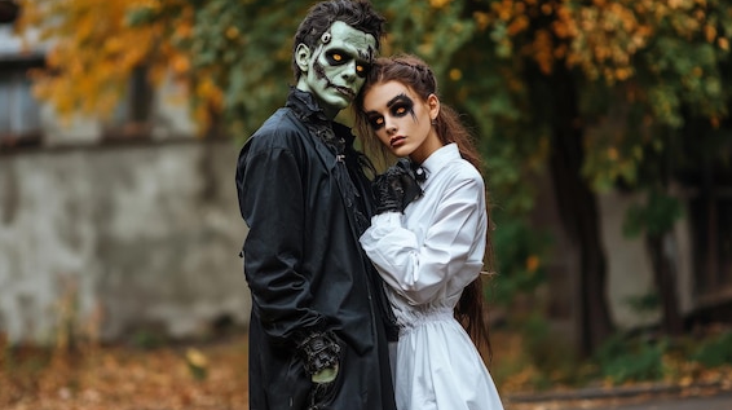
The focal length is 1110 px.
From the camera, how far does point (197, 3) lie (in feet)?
36.8

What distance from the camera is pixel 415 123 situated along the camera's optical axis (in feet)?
13.5

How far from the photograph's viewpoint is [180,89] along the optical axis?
19.8 metres

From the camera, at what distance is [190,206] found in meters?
20.5

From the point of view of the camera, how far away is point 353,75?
401 centimetres

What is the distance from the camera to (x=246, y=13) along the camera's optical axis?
10.9 metres

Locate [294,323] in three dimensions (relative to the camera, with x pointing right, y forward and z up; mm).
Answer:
(-233, 3595, -386)

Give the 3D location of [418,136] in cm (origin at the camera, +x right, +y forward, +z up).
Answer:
(19, 412, 25)

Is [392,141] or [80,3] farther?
[80,3]

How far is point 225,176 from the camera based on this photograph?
66.8 ft

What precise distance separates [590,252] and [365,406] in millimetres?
9084

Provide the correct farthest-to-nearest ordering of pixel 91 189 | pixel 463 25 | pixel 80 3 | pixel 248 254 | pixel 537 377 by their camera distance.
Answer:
pixel 91 189 > pixel 80 3 > pixel 537 377 > pixel 463 25 > pixel 248 254

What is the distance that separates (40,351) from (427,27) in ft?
30.7

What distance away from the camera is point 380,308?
13.1 ft

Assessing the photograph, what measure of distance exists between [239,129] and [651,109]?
4.25m

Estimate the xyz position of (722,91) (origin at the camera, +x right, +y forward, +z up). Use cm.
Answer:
(333, 1040, 106)

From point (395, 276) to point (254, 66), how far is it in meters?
7.42

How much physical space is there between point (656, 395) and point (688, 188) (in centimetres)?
589

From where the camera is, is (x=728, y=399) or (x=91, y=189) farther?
(x=91, y=189)

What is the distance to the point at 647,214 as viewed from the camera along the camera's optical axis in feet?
39.6

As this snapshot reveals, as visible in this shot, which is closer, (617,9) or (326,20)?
(326,20)

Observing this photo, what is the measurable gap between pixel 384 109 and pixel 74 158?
17.7 metres

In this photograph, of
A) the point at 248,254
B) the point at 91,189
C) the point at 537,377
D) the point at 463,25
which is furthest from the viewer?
the point at 91,189
